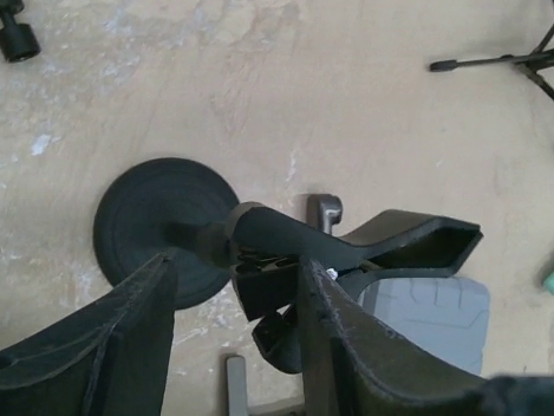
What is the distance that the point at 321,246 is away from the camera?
0.153m

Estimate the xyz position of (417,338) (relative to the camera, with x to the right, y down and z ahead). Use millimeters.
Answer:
(109, 101, 402)

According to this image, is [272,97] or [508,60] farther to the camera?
[508,60]

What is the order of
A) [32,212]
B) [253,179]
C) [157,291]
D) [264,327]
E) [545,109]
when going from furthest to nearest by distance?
[545,109]
[253,179]
[32,212]
[264,327]
[157,291]

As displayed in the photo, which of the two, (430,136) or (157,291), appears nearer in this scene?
(157,291)

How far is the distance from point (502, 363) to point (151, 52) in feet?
1.422

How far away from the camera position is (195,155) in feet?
1.240

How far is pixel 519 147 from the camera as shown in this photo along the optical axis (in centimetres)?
51.4

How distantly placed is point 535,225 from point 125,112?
0.417m

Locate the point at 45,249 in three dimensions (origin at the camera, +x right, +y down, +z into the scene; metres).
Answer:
(-0.155, 0.028, 0.337)

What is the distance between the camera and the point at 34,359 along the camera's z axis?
7.3 cm

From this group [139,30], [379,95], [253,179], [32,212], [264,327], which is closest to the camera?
[264,327]

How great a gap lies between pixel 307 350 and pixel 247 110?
304 mm

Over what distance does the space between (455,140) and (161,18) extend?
28.9cm

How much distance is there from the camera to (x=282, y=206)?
408mm

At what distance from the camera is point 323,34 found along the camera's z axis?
42.2cm

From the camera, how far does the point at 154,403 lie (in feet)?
0.365

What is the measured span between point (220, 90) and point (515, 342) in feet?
1.246

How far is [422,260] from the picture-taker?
0.158 meters

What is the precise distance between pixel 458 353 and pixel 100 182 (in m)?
0.310

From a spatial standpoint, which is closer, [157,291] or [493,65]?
[157,291]

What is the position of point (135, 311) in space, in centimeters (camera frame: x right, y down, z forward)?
(-2.7, 2.0, 9.7)

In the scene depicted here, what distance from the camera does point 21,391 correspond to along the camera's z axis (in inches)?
2.09
